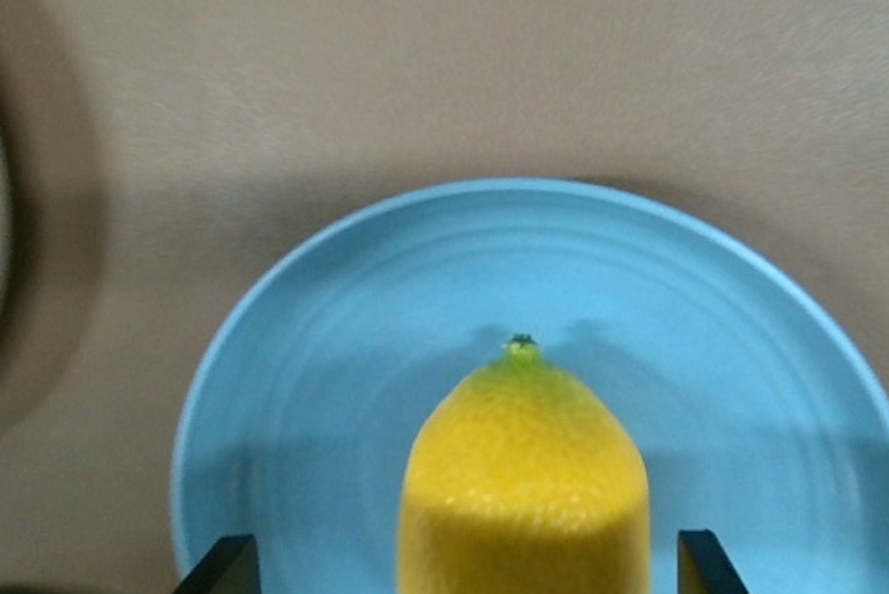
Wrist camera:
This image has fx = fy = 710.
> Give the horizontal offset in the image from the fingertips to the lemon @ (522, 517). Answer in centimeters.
1.2 cm to the right
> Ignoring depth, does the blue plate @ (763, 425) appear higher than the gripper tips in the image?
yep
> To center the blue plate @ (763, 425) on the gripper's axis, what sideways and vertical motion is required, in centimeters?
7.5 cm to the right and 2.0 cm up
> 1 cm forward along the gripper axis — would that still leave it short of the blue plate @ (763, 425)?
yep
